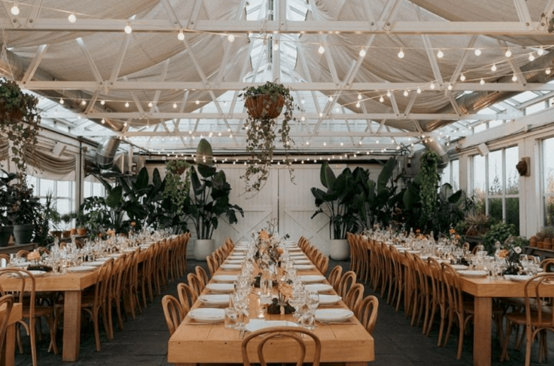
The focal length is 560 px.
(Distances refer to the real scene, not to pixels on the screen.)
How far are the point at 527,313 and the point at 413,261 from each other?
2.28 meters

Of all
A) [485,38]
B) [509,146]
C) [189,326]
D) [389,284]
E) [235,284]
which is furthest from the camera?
[509,146]

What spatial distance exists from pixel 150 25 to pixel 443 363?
4444 mm

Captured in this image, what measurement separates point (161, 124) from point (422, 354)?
36.3 ft

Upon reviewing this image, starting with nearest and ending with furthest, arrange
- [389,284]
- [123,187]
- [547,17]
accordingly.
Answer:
[547,17] < [389,284] < [123,187]

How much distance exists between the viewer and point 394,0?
17.6 ft

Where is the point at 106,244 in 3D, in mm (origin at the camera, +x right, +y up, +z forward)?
(-2723, -975, 8952)

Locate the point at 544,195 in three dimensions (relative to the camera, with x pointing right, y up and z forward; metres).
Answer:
(4.90, -0.23, 10.46)

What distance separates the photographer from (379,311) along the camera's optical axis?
8407 mm

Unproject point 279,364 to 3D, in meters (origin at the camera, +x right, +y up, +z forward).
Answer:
(0.02, -1.50, 4.67)

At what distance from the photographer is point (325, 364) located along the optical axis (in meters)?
3.87

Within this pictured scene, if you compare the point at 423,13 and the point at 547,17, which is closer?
the point at 547,17

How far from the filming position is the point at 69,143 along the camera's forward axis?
13190 mm

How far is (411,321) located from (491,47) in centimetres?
374

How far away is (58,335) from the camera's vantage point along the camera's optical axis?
256 inches

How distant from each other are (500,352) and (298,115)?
6.40 m

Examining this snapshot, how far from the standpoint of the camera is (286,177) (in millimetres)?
17074

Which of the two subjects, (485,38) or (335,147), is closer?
(485,38)

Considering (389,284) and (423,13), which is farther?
(389,284)

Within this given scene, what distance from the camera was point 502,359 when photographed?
18.5 ft

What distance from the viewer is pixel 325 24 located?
563 cm

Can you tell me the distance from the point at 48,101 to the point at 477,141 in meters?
9.57

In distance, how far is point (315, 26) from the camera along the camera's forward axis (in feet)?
18.5
